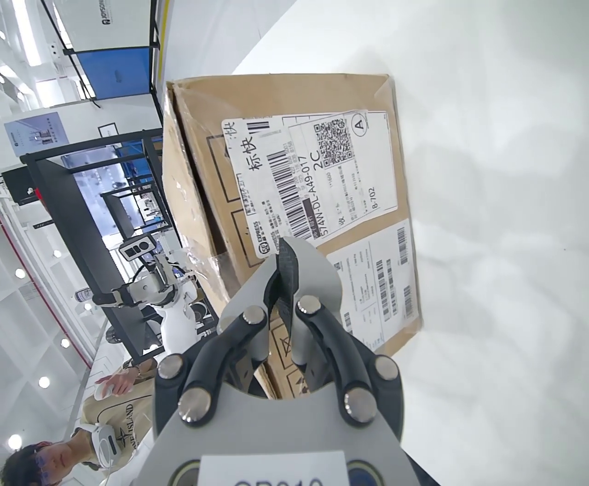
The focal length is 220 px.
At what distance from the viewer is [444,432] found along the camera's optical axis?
0.239 m

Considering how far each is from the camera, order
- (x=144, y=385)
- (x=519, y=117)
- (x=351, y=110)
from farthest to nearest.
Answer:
1. (x=144, y=385)
2. (x=351, y=110)
3. (x=519, y=117)

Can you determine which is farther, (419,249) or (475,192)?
(419,249)

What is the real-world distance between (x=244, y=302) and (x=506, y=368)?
21.9 centimetres

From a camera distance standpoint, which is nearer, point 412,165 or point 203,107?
point 203,107

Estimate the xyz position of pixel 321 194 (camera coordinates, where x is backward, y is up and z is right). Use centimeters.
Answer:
(-15.1, 3.0, 2.4)

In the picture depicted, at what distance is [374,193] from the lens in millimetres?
171

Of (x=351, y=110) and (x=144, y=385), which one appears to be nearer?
(x=351, y=110)

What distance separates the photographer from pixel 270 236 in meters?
0.138

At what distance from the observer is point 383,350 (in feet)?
0.664

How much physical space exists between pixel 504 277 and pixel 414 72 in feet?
0.511

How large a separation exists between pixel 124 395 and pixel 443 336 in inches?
42.80

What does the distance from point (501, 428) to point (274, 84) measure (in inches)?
13.16

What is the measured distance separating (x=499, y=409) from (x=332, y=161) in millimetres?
255

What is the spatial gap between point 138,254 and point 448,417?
552mm

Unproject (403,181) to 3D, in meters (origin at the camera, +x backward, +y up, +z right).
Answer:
(-0.183, 0.048, 0.098)

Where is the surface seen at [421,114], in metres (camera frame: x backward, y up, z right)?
(-0.154, 0.090, 0.097)

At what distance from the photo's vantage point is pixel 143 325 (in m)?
0.981

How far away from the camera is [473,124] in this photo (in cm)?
13.0

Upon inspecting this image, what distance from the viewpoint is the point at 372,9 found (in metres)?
0.150

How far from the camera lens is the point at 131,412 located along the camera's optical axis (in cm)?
78.6

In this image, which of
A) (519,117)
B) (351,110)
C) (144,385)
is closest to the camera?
(519,117)

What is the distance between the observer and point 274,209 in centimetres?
13.7
